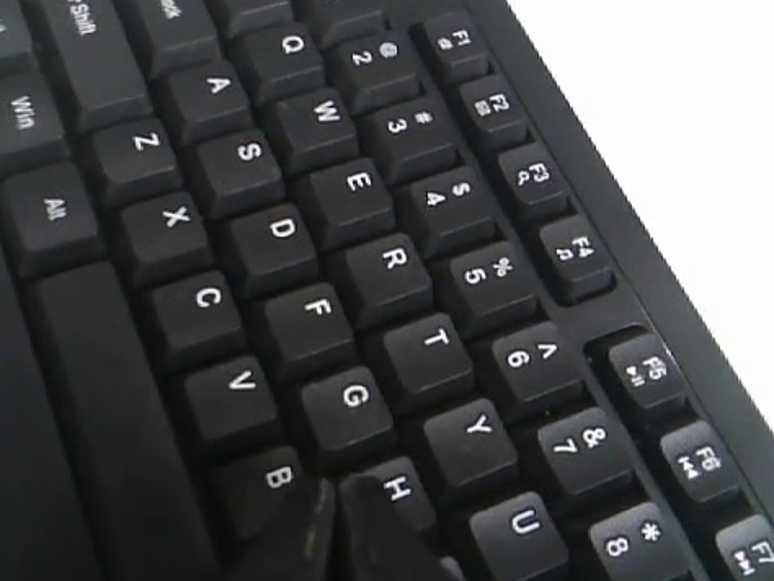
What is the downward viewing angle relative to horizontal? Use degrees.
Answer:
62°
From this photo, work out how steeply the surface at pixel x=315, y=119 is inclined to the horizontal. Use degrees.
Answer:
1°
